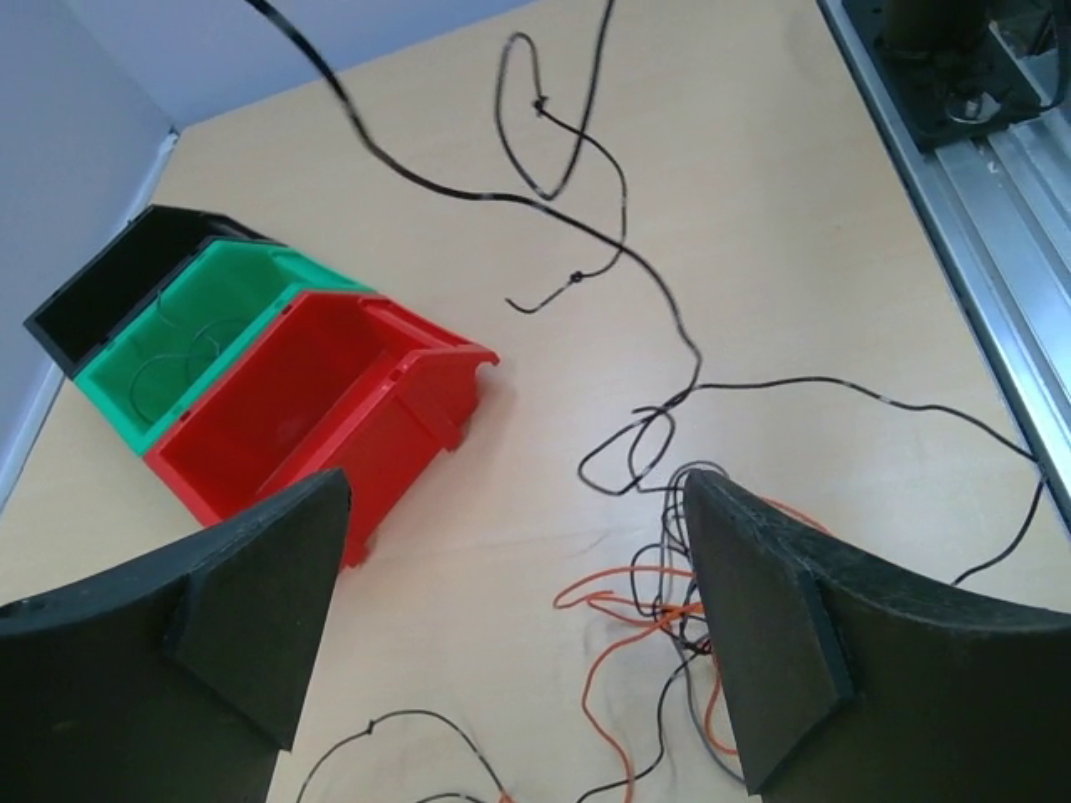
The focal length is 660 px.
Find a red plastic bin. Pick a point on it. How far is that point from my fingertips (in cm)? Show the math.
Where the fingertips would meet: pixel (514, 482), depth ~ 14.9 cm
Red plastic bin: pixel (380, 397), depth ~ 34.1 cm
Forward = object depth - fingertip depth = 34.1 - 14.9 = 19.2 cm
Right of the fingertips ~ -7.7 cm
Down from the fingertips ~ -2.3 cm
Total distance = sqrt(forward**2 + right**2 + down**2) = sqrt(19.2**2 + (-7.7)**2 + (-2.3)**2) = 20.8 cm
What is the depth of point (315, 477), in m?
0.137
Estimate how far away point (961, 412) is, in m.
0.319
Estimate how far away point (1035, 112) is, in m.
0.392
